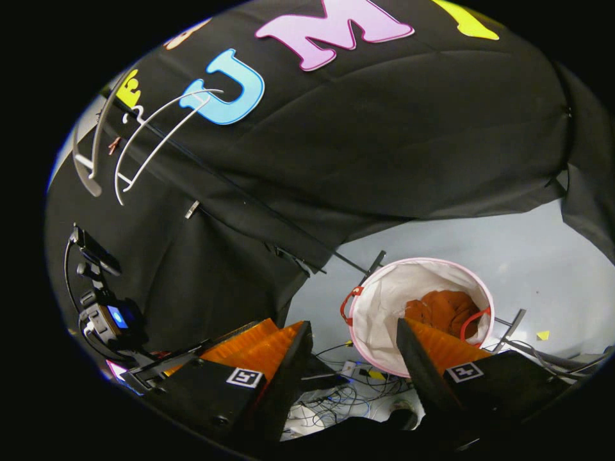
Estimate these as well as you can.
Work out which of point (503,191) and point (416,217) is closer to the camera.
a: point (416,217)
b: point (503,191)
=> b
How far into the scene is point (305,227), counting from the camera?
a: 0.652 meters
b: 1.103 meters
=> b
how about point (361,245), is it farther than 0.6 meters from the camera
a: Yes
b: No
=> a
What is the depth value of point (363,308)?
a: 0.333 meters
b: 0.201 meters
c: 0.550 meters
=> c
